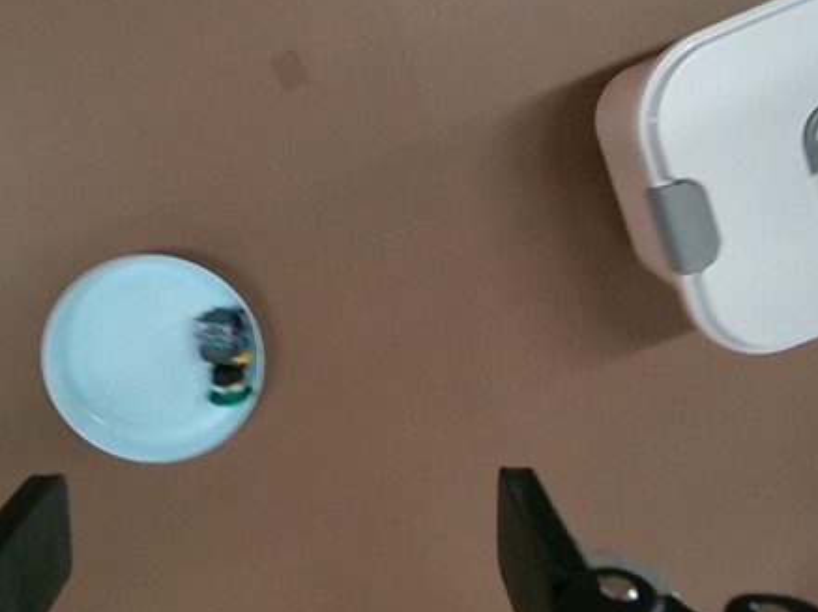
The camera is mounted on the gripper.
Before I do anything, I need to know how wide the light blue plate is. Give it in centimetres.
about 19.0 cm
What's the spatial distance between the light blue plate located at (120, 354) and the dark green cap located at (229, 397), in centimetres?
about 10.4 cm
